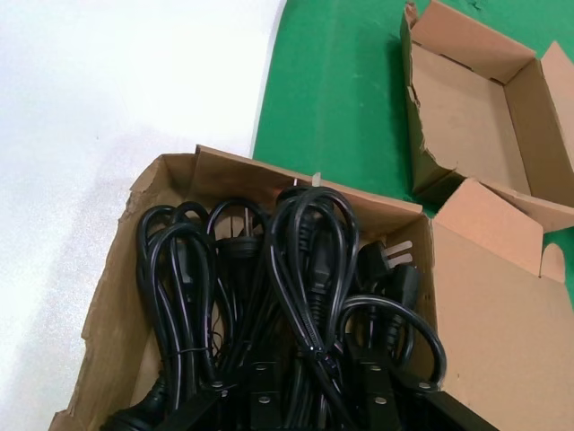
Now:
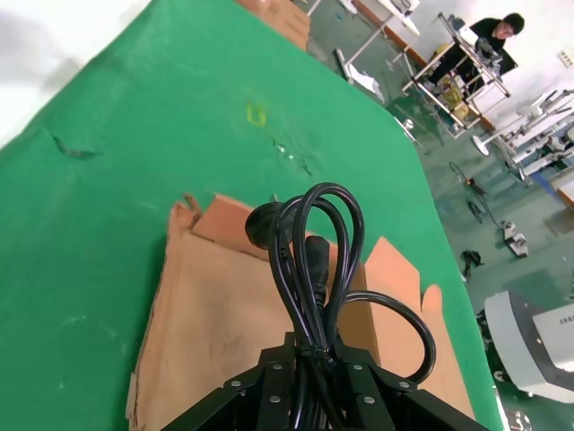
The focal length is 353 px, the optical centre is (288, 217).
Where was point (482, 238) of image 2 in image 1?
out of view
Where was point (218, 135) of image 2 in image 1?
out of view
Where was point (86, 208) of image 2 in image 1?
[345, 20]
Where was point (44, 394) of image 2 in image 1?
[356, 106]
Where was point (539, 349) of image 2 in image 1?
out of view
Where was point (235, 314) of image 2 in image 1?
[442, 90]
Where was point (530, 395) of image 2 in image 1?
out of view
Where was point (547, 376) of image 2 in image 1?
out of view
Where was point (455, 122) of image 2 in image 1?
out of view
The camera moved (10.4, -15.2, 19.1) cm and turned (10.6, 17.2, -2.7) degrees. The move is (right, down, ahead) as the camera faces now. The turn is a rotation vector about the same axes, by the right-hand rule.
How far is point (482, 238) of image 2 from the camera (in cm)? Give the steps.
In image 1: out of view, so can't triangulate
Estimated depth ≈ 310.3 cm
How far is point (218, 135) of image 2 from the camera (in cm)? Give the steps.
In image 1: out of view, so can't triangulate
Estimated depth ≈ 42.3 cm
